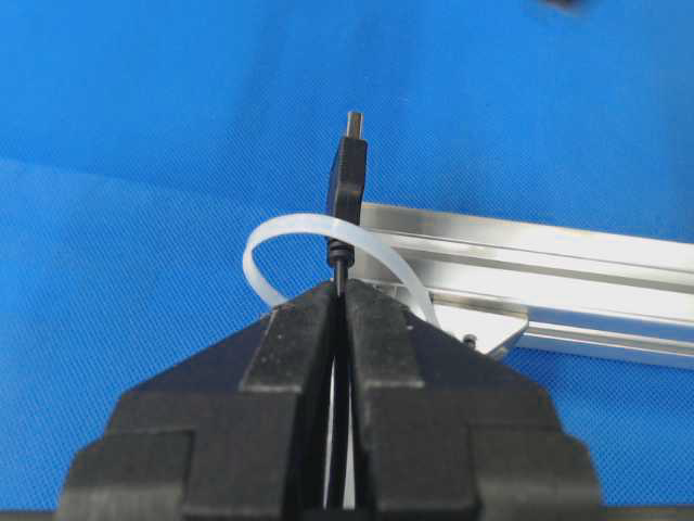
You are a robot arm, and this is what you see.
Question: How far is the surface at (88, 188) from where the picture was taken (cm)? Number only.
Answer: 22.9

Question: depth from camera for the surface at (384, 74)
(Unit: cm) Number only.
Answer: 25.4

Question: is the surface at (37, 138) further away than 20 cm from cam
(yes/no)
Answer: Yes

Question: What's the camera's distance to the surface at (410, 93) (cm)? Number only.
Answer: 24.9

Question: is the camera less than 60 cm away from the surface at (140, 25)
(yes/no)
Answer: Yes

